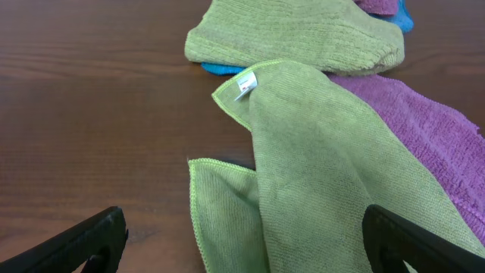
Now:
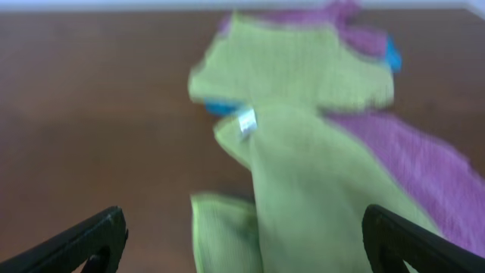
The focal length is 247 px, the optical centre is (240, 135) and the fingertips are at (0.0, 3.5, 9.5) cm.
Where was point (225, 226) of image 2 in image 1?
[225, 192]
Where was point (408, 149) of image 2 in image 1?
[416, 111]
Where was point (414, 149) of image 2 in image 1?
[422, 111]
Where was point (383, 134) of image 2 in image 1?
[391, 96]
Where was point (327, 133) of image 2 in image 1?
[332, 94]
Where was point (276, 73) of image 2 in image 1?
[279, 33]
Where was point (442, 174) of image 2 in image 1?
[452, 136]
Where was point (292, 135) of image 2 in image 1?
[295, 96]
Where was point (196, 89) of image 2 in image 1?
[193, 52]
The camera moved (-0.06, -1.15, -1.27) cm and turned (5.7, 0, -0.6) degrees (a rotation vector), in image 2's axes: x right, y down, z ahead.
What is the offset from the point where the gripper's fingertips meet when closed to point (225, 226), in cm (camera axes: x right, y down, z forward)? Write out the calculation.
Same point in image 1: (225, 192)
Lens distortion: small
Without the rotation = (225, 192) rotated by (-5.7, 0, 0.6) degrees = (224, 218)
Parallax in y = 218 − 226 = -8 px, too small to triangulate
Estimated depth ≈ 20.3 cm
Right of the camera = (x − centre x) × depth / focal length = (225 − 240) × 20.3 / 247 = -1.2 cm
Down from the camera = (y − centre y) × depth / focal length = (226 − 135) × 20.3 / 247 = 7.5 cm
Offset = (right, down, depth) − fingertips = (-1.2, 7.5, 20.3) − (0.0, 3.5, 9.5) = (-1.2, 4.0, 10.8) cm
Between the fingers? no
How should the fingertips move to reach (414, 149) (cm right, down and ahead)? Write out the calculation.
Same point in image 1: (422, 111)
Lens distortion: small, but there's too little parallax to triangulate reliably
Estimated depth ≈ 25.3 cm
Right of the camera ≈ 18.0 cm
Down from the camera ≈ 1.4 cm
Offset = (right, down, depth) − fingertips = (18.0, 1.4, 25.3) − (0.0, 3.5, 9.5) = (18.0, -2.1, 15.8) cm
Between the fingers? no
